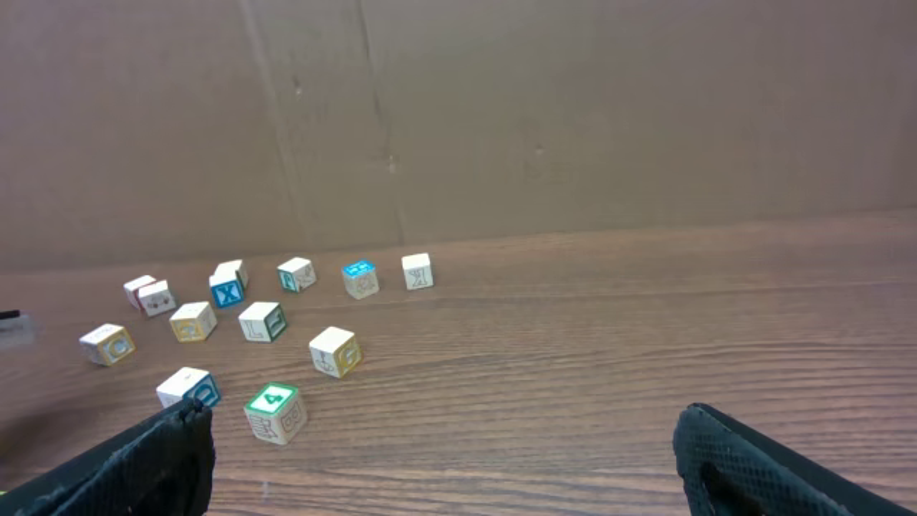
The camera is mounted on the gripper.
Looking at the image, how far left or right of the fingertips is the white block at (335, 350)? [inches] Answer: left by 4.0 inches
How far should you strafe to line up with the white teal-sided wooden cube at (275, 409)? [inches] Answer: left by 5.1 inches
fingertips to the white block at (335, 350), forward component along the gripper's axis only? [inches] Answer: 10.0 inches
